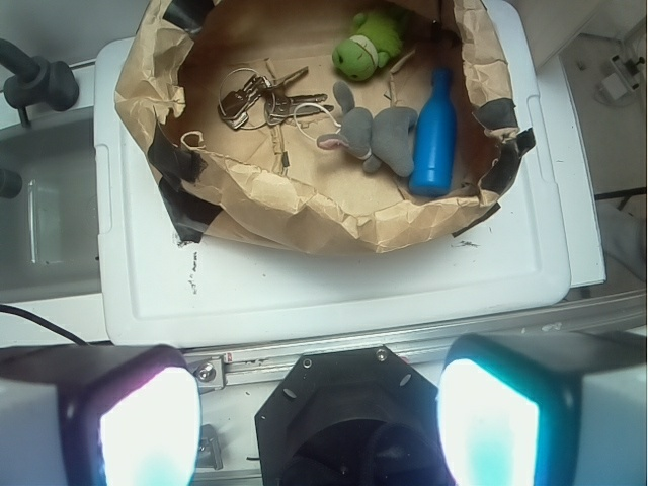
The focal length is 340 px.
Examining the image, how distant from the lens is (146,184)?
0.30 meters

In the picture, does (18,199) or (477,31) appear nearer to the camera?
(477,31)

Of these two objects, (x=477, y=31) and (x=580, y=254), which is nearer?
(x=477, y=31)

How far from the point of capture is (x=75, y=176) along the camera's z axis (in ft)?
1.00

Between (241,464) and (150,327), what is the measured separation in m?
0.14

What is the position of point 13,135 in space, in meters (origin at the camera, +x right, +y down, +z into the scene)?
(-0.301, -0.115, 0.312)

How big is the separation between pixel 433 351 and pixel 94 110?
38.2 centimetres

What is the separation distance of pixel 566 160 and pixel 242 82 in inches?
12.02

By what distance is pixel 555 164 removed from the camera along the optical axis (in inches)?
11.39

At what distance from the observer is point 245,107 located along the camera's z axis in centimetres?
29.7

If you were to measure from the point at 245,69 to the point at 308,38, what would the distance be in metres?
0.06

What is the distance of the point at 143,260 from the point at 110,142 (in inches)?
4.60

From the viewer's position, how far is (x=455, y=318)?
11.10 inches

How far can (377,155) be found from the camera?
0.27 m

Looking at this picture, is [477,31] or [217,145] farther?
[217,145]

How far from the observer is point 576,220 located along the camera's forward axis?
28.5 centimetres

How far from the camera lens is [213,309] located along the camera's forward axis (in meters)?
0.29

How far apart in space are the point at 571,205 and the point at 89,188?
0.45 metres

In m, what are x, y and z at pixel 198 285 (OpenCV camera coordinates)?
(-0.095, 0.032, 0.291)

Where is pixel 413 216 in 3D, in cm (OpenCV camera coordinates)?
(6.2, -1.9, 19.6)

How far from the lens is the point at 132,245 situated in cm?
29.6
